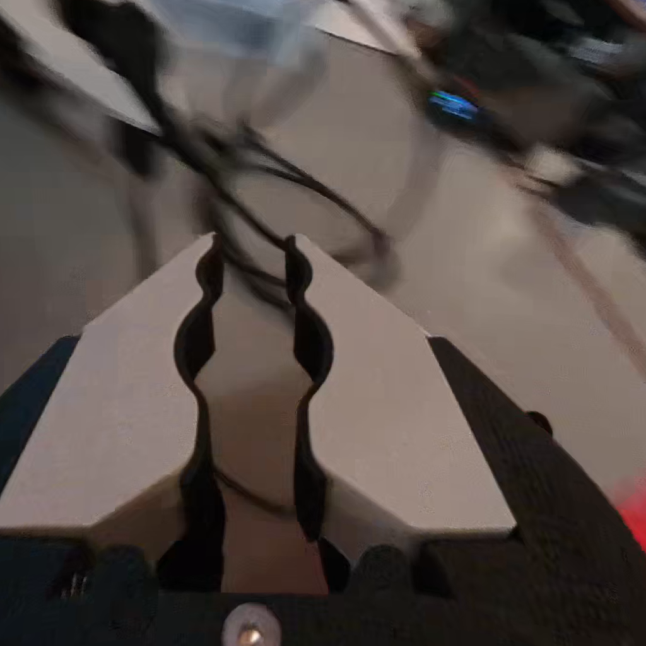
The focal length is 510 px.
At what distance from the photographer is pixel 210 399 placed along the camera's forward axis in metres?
0.28

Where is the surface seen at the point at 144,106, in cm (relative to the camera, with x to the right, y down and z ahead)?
(-9.1, -11.0, 23.8)

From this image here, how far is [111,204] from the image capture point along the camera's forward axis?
308mm

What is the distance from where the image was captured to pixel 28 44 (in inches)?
8.59

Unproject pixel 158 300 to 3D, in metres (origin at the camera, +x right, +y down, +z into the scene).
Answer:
(-0.035, -0.005, 0.102)

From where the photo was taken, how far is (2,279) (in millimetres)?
248

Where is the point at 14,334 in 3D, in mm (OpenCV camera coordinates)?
(-158, 5, 240)

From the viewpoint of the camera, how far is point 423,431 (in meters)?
0.08

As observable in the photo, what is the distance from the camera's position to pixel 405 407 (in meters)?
0.08

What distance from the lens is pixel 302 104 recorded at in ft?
1.57

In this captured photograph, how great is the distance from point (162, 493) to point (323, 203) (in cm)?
37.8

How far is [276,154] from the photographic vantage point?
1.377ft

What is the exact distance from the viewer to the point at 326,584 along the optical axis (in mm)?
272
